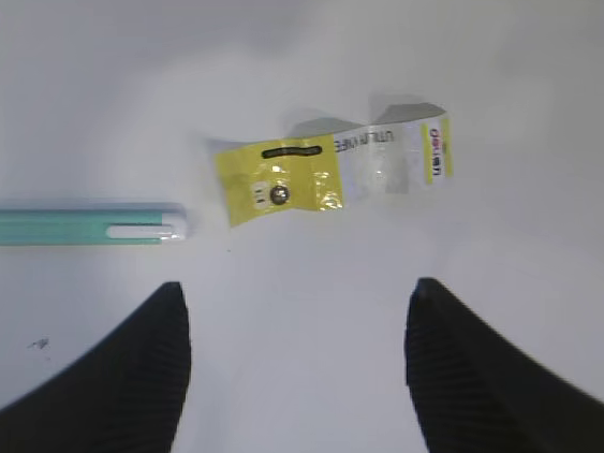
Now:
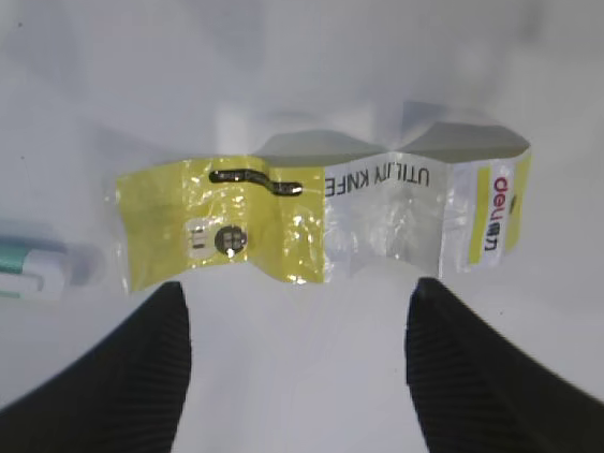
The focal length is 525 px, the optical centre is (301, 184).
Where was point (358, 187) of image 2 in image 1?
[353, 146]
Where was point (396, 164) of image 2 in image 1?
[371, 133]
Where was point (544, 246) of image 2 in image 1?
[469, 174]
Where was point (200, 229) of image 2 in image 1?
[260, 189]
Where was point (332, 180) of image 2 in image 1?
[337, 142]
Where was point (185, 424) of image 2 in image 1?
[263, 332]
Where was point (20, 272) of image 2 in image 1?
[161, 224]
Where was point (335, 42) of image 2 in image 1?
[324, 64]
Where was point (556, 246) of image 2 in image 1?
[476, 173]
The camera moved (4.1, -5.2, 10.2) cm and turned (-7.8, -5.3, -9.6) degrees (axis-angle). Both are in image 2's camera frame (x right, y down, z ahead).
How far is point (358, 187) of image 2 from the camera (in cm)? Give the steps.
In image 1: (353, 146)
Lens distortion: small
Without the rotation = (353, 146) rotated by (7.8, 5.3, 9.6) degrees = (416, 86)
Shift in y = 86 - 187 = -101 px
Pixels from centre = 86 - 184 = -98 px
Depth = (focal length * move down - pixels from centre * move ahead) / shift = (525 * (-5.2) - (-98) * 10.2) / (-101) = (-2730 - (-999.6)) / (-101) = -1730.4 / (-101) = 17.1 cm
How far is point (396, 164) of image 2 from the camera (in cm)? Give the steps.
In image 1: (371, 133)
Lens distortion: small
Without the rotation = (371, 133) rotated by (7.8, 5.3, 9.6) degrees = (437, 75)
Shift in y = 75 - 164 = -89 px
Pixels from centre = 75 - 184 = -109 px
Depth = (focal length * move down - pixels from centre * move ahead) / shift = (525 * (-5.2) - (-109) * 10.2) / (-89) = (-2730 - (-1111.8)) / (-89) = -1618.2 / (-89) = 18.2 cm
